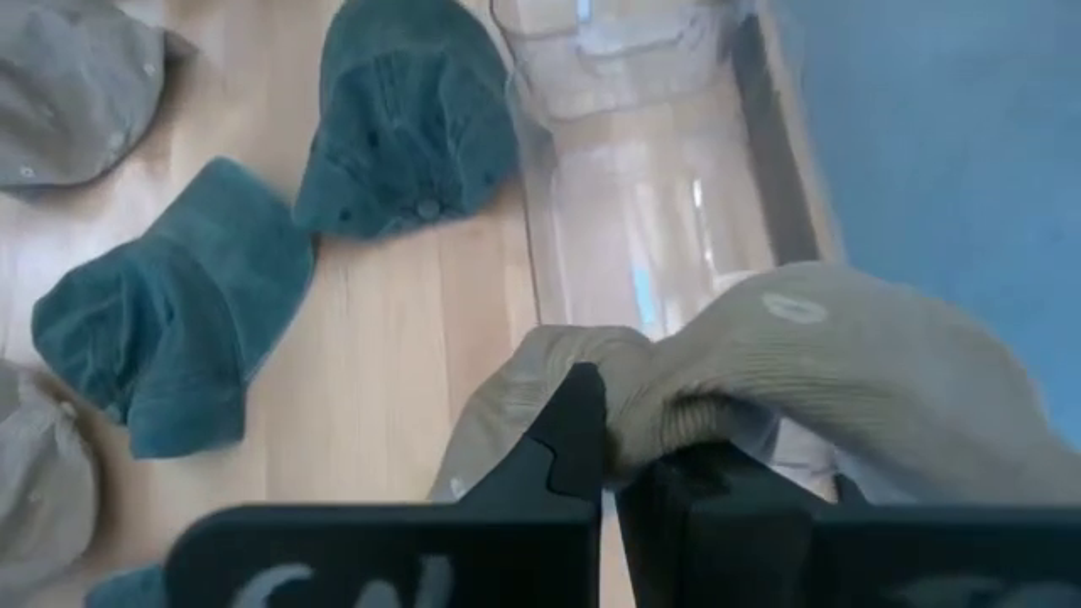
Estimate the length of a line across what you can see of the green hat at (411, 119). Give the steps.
Real size ≈ 13.4 cm
Edges: (321, 119), (509, 119)
Apparent size = 509 - 321 = 188 px
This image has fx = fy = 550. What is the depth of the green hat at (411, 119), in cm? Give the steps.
Distance from the camera = focal length × real size / apparent size = 550 × 13.4 / 188 = 39.2 cm
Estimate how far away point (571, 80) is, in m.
0.435
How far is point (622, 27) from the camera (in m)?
0.440
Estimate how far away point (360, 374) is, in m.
0.404
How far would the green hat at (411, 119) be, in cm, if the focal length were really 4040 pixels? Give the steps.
Distance from the camera = focal length × real size / apparent size = 4040 × 13.4 / 188 = 288.0 cm
